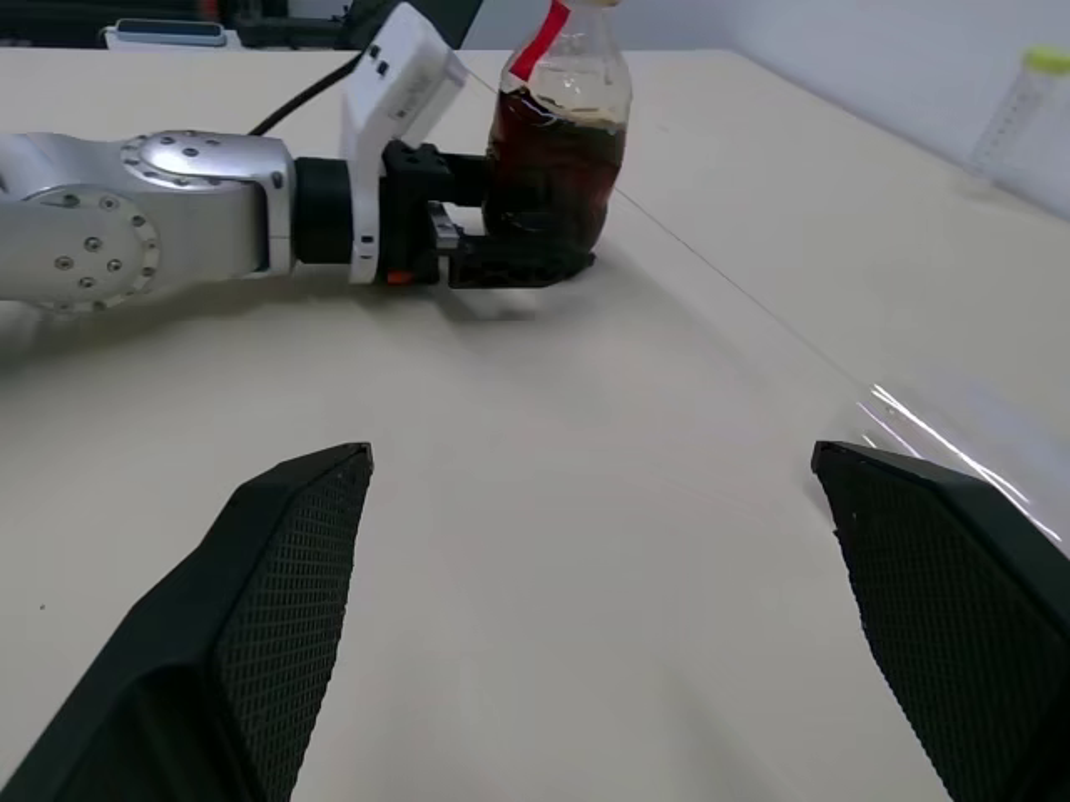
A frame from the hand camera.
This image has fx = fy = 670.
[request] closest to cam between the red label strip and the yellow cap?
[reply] the red label strip
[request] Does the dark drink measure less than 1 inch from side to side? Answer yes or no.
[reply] no
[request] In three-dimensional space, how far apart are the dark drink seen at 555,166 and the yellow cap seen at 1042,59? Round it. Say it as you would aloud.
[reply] twenty-one inches
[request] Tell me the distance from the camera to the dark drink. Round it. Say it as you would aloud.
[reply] twelve inches
